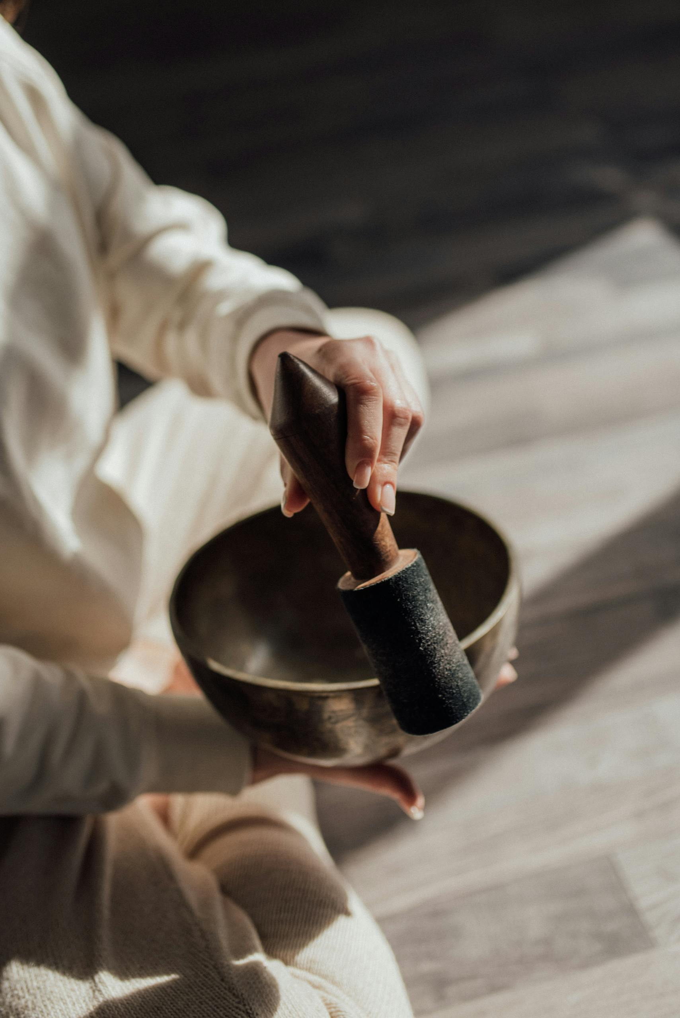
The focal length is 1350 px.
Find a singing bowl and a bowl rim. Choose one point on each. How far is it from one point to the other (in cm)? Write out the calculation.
Singing bowl: pixel (310, 637), depth ≈ 81.1 cm
Bowl rim: pixel (352, 683), depth ≈ 61.7 cm
Gap in the image plane ≈ 2.3 cm
Depth gap = 81.1 − 61.7 = 19.4 cm
Straight-line distance = √(gap in the image plane² + depth gap²) = √(2.3² + 19.4²) = 19.5 cm
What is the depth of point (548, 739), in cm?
94.4
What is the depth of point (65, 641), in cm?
78.3
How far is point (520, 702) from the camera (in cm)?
97.7
